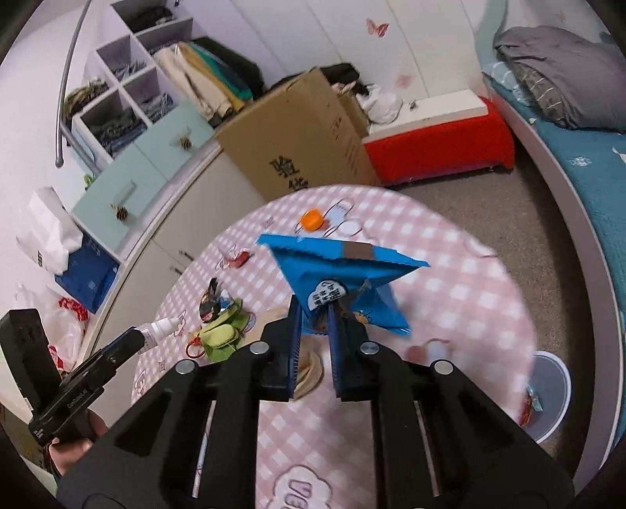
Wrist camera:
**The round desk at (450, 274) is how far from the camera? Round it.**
17 centimetres.

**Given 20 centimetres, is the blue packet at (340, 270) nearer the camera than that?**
Yes.

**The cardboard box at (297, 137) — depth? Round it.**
83 centimetres.

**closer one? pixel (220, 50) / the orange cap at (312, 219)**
The orange cap at (312, 219).

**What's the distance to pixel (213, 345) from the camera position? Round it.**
23 centimetres.

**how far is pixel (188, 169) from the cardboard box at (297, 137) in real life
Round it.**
51 centimetres.

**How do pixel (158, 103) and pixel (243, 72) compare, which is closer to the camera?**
Pixel (158, 103).

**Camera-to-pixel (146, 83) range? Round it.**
81 centimetres.

